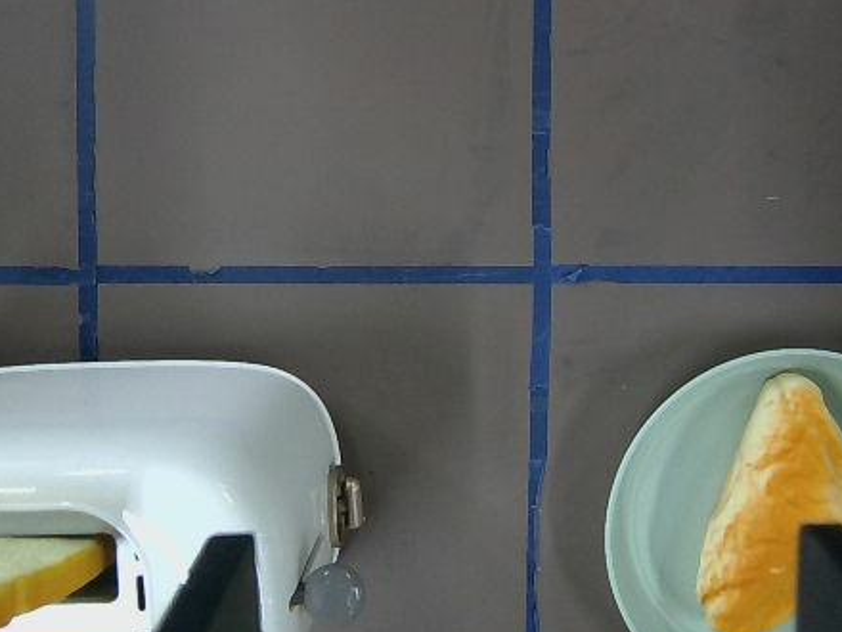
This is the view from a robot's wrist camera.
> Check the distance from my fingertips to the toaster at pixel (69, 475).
~0.225 m.
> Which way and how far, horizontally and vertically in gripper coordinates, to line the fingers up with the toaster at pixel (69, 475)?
Left: 0.153 m, then down: 0.047 m.
